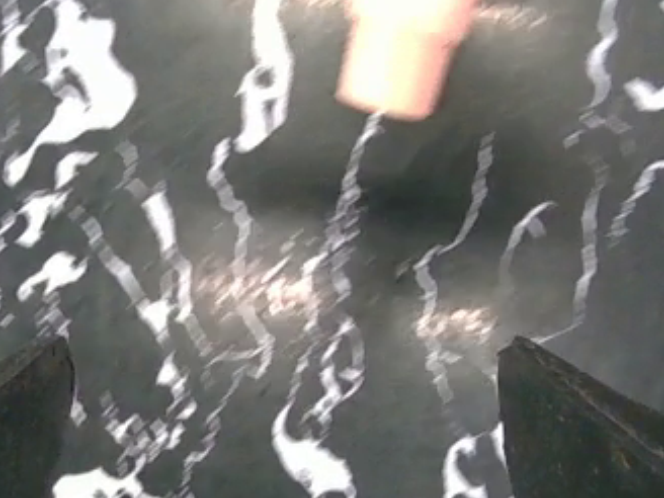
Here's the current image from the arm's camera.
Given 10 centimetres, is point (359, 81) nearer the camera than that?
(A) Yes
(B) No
B

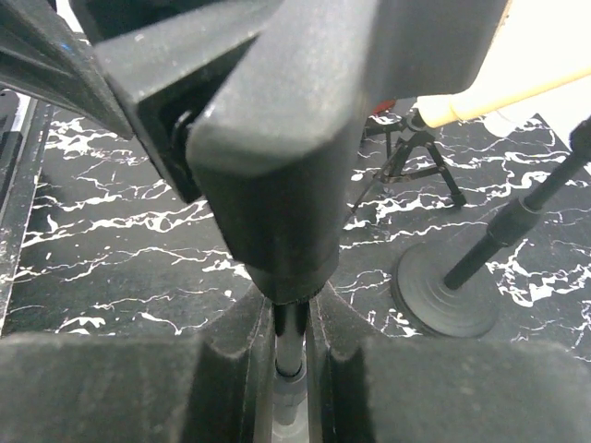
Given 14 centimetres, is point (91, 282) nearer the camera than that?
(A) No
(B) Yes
A

